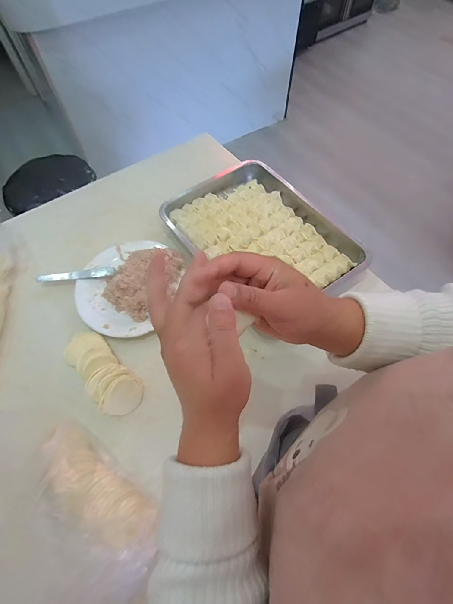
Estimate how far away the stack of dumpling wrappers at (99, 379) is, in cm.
52.9
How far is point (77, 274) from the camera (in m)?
0.630
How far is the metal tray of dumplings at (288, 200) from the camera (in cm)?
66.8
